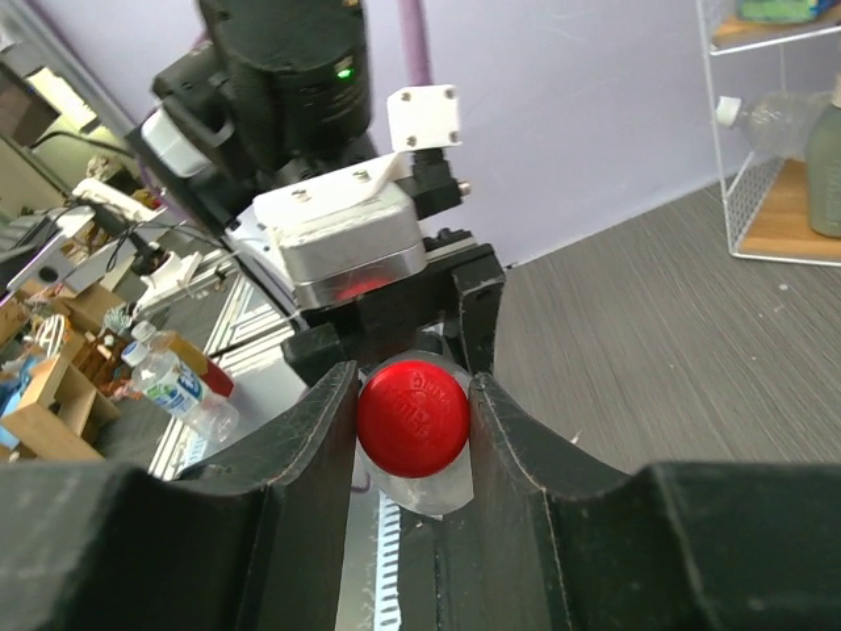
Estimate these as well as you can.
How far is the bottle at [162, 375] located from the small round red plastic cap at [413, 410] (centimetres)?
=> 69.9cm
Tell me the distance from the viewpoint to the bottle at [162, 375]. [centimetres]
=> 72.6cm
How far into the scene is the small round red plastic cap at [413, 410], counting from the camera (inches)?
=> 5.3in
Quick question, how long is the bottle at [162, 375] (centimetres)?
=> 20.1cm
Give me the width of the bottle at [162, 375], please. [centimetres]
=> 6.4cm
